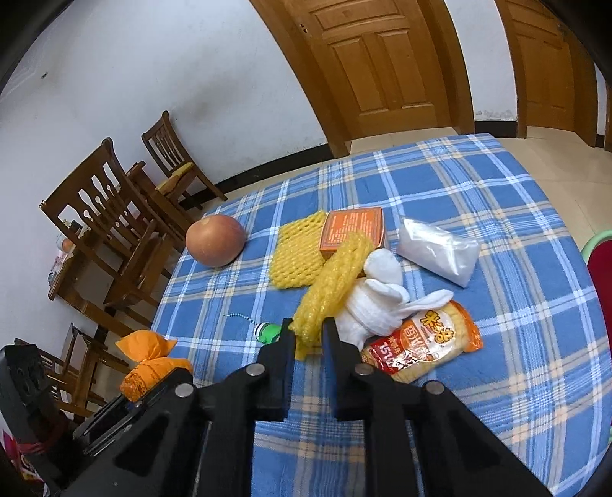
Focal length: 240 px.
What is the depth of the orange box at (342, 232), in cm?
18.8
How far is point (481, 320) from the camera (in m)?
0.133
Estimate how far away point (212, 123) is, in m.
1.338
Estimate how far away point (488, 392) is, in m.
0.103
